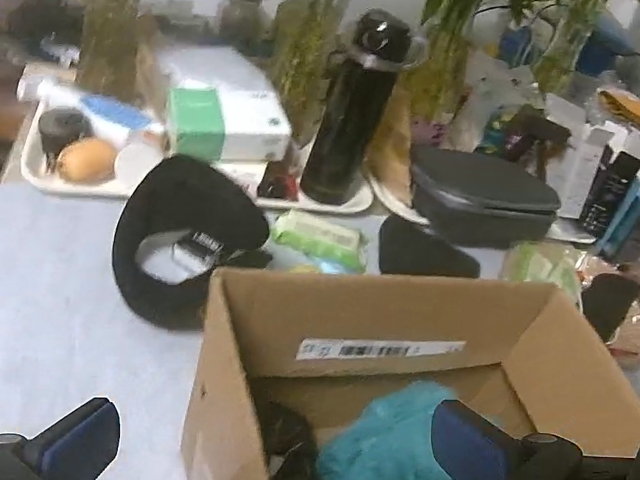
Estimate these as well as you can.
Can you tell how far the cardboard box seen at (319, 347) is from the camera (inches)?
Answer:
Close to 13.5 inches.
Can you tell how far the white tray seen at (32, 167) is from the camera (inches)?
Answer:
Close to 22.3 inches.
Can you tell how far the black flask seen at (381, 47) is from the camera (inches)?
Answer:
Close to 21.2 inches.
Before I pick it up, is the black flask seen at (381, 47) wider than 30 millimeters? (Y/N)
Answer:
Y.
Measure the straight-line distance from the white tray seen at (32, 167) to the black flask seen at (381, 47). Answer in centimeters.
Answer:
roughly 40.6 centimeters
